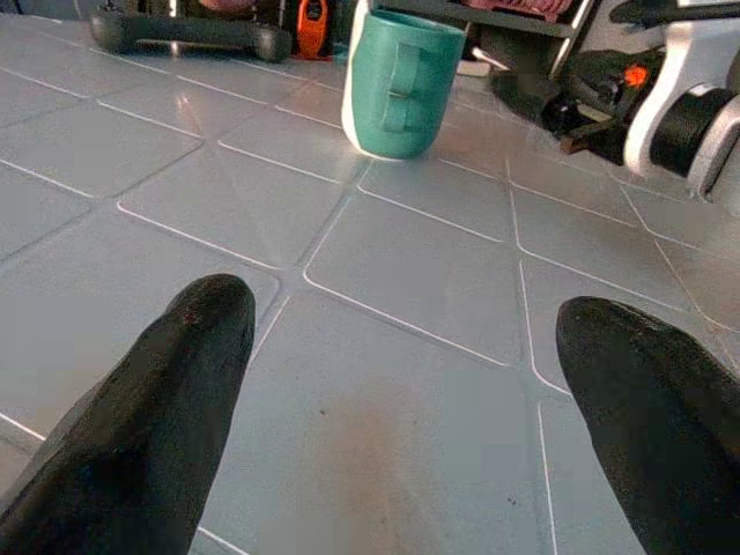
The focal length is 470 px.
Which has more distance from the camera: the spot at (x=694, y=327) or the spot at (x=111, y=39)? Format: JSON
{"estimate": "spot at (x=111, y=39)"}
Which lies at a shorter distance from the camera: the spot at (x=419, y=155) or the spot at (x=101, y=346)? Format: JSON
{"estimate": "spot at (x=101, y=346)"}
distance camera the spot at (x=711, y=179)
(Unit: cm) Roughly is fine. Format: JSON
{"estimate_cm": 23}
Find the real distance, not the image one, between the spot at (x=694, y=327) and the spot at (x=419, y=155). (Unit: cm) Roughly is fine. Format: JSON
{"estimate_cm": 22}
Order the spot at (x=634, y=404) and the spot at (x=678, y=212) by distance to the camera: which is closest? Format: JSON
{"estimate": "spot at (x=634, y=404)"}
